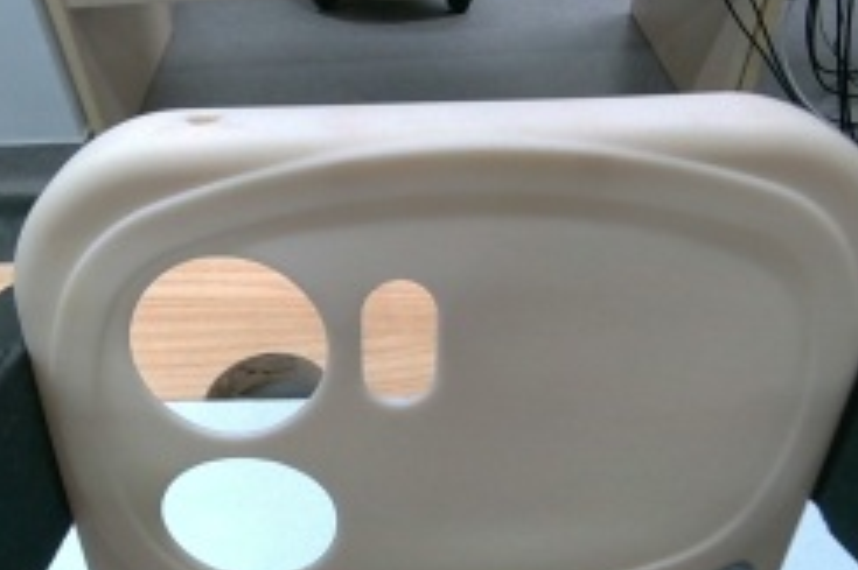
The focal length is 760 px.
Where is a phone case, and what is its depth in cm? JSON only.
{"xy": [467, 358], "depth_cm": 7.4}
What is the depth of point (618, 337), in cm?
7.3
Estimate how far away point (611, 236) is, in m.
0.07
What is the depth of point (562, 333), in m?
0.07
